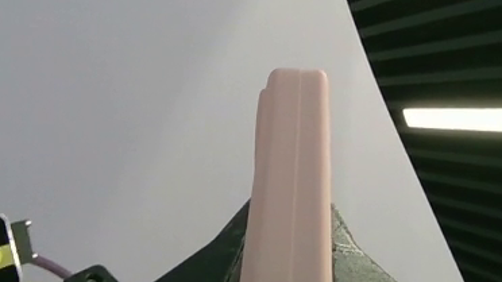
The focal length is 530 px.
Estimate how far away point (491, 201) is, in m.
2.691
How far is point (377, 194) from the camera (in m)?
0.947
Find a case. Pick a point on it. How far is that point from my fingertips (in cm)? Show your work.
Where the fingertips would meet: pixel (292, 210), depth ≈ 14.9 cm
Case: pixel (284, 223), depth ≈ 8.6 cm
Forward = object depth − fingertip depth = 8.6 − 14.9 = -6.3 cm
Right of the fingertips ≈ 0.1 cm
Down from the fingertips ≈ -0.5 cm
Total distance = √(forward² + right² + down²) = √((-6.3)² + 0.1² + (-0.5)²) = 6.3 cm
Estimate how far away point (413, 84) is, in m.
2.884
